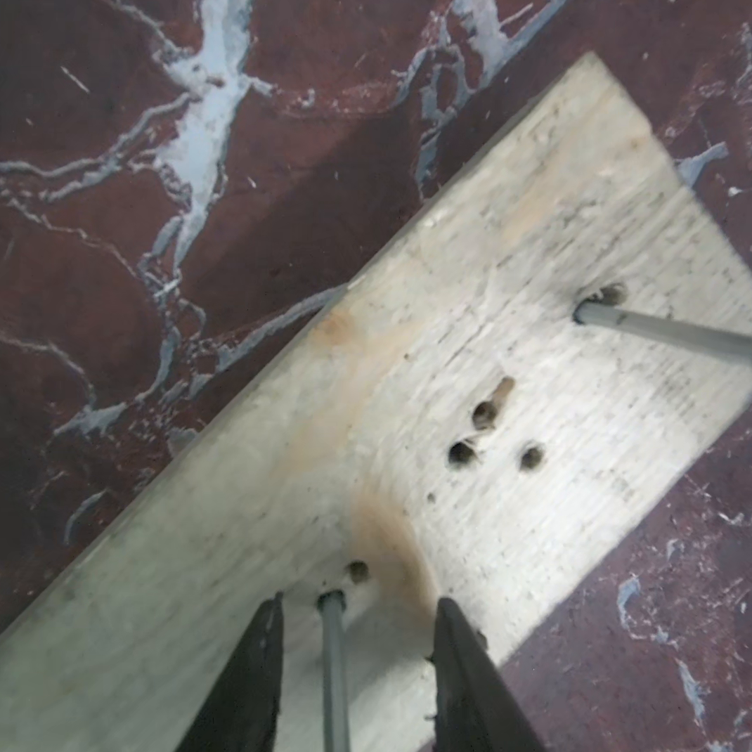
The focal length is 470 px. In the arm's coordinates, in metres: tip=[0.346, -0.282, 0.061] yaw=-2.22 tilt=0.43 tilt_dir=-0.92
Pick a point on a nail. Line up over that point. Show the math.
Nail: pixel (332, 661)
Spot straight below the gripper: (354, 605)
Gap right in the image ~ -0.005 m
Gap up in the image ~ -0.006 m
Image right, in the arm's axes = (cos(yaw), sin(yaw)) = (cos(-2.22), sin(-2.22)) = (-0.605, -0.797)
Image up, in the arm's axes = (-sin(yaw), cos(yaw)) = (0.797, -0.605)
Move = gap right * image right + gap up * image up = -0.005 * (-0.605, -0.797) + (-0.006) * (0.797, -0.605) = (-0.002, 0.008) m
Goal = tip + move = (0.346, -0.282) + (-0.002, 0.008) = (0.344, -0.274) m
Length of the move = sqrt((-0.002)**2 + 0.008**2) = 0.008 m
Lined up to begin with (within 0.02 m)? 0.008 < 0.02, so yes
